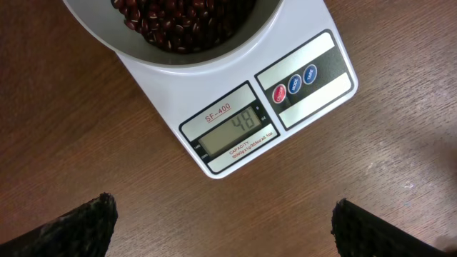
Q: Based on the wrist camera image, which vertical direction must the end effector shift to point directly at the round buttons?
A. up
B. down
A. up

Where's the scale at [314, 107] relative to the claw, left or right?
A. right
B. left
A. right

What lateral correction lines the TCP up with the round buttons?
A. right: 5 cm
B. left: 5 cm
A. right: 5 cm

Quick one: fingertip distance to the display?
A. 4 cm
B. 7 cm
C. 3 cm
D. 11 cm
D. 11 cm

remaining TCP advance to the scale?
A. 6 cm
B. 11 cm
B. 11 cm

If the end effector travels 5 cm straight along where it's pointed, does it stop short of the round buttons?
A. Yes
B. No
A. Yes

